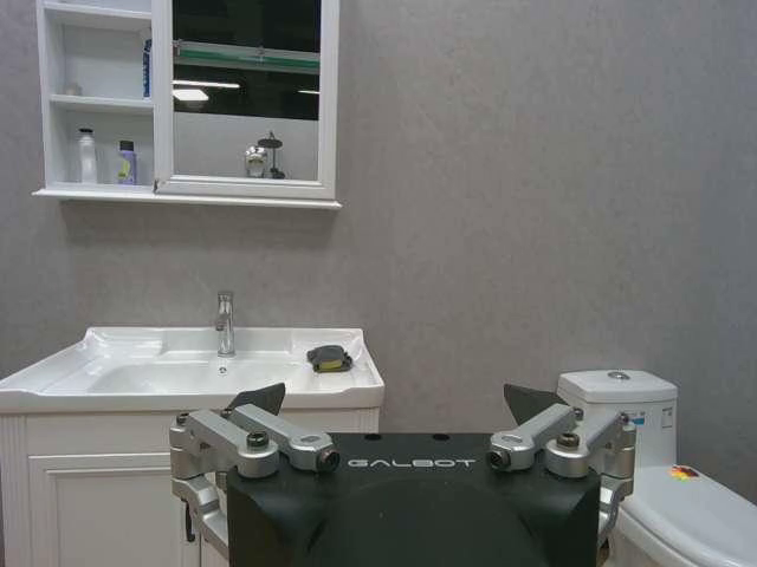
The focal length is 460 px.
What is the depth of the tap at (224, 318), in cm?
130.2
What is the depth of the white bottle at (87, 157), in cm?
115.4
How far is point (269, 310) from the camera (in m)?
1.35
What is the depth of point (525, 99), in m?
1.36
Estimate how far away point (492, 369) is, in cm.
145.4
